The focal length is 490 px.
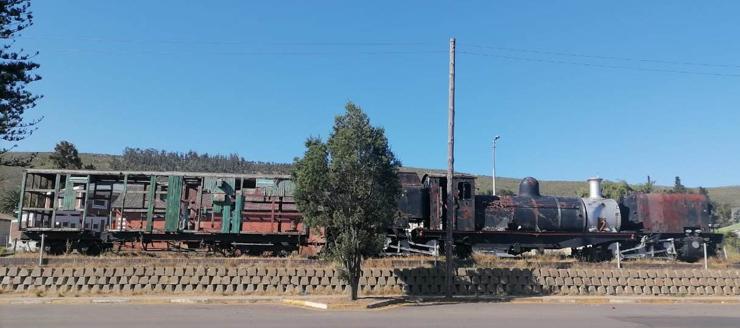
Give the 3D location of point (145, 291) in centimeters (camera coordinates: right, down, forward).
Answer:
(-717, 409, 1580)

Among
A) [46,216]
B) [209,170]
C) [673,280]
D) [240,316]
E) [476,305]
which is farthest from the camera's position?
[209,170]

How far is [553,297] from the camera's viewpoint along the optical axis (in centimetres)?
1627

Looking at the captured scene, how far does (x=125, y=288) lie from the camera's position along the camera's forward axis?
15.8m

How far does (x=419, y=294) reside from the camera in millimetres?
16500

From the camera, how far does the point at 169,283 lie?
1594 centimetres

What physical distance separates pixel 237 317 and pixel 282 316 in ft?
3.59

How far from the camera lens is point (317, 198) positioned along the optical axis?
1405 centimetres

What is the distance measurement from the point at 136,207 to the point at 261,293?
277 inches

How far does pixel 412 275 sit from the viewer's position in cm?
1655

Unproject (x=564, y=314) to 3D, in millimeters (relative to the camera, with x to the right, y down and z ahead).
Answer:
(5268, 4066, 13352)

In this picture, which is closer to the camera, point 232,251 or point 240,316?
point 240,316

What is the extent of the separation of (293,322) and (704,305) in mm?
13349

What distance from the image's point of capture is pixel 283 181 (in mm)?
19578

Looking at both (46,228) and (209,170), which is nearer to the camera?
(46,228)

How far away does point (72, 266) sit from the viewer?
53.4ft

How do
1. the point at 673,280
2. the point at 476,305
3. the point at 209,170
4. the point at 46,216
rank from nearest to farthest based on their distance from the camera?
the point at 476,305
the point at 673,280
the point at 46,216
the point at 209,170

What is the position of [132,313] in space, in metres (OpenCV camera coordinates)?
(-6.09, 3.83, 12.67)

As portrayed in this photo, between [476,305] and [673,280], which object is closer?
[476,305]

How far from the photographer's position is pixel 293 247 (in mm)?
19391

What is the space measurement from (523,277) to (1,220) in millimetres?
36020

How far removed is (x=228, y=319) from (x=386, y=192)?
17.7 ft

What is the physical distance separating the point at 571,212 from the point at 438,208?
240 inches
